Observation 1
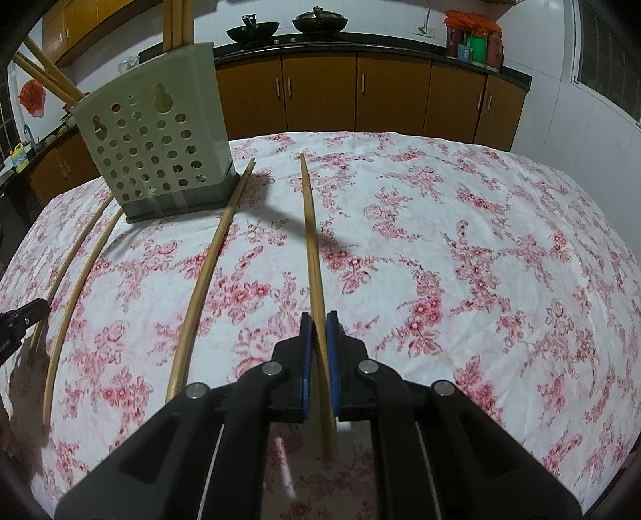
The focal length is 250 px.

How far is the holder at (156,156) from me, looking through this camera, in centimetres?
15.7 cm
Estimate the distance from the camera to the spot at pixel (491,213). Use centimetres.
19.7 cm
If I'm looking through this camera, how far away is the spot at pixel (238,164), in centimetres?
25.8 cm
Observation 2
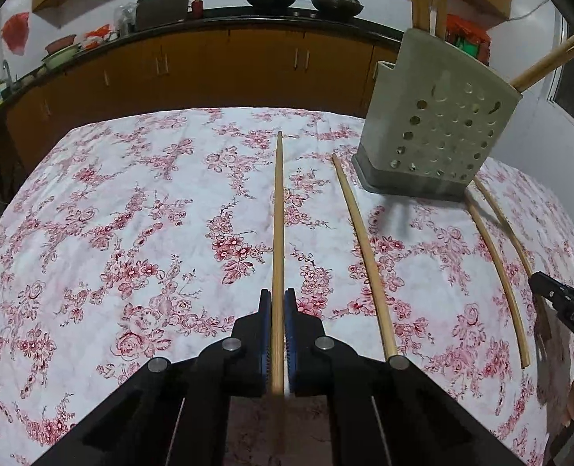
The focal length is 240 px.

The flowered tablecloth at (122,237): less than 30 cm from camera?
yes
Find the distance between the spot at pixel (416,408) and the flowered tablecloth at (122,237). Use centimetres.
19.0 cm
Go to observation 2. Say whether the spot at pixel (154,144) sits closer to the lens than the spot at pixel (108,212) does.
no
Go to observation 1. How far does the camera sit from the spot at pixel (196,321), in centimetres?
13.4 cm
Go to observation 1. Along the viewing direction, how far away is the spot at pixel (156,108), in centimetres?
12.4 cm
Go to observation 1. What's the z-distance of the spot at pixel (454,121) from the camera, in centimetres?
115.3 cm
